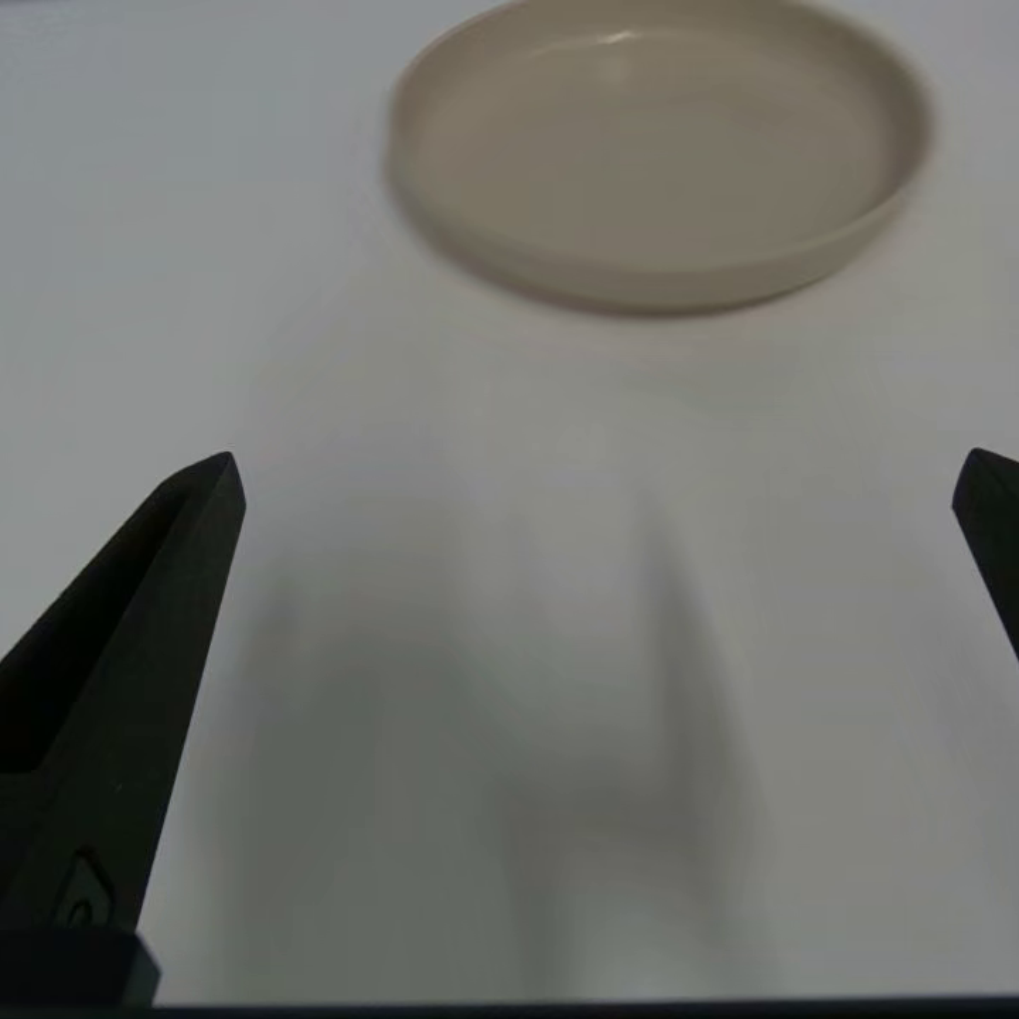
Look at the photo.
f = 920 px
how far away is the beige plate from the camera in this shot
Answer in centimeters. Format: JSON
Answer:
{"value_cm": 38.5}
